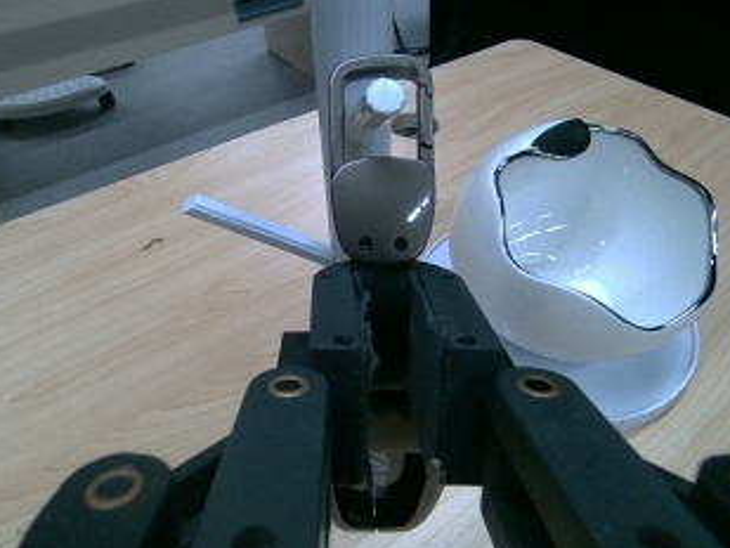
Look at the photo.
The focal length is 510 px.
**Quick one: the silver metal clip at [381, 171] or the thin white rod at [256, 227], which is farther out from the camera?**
The thin white rod

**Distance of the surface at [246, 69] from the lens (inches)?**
81.0 in

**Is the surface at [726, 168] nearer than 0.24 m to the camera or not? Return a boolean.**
False

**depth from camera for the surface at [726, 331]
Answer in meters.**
0.331 m

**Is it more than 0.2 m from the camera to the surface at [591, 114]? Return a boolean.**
True

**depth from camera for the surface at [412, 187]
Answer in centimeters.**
10.5 cm

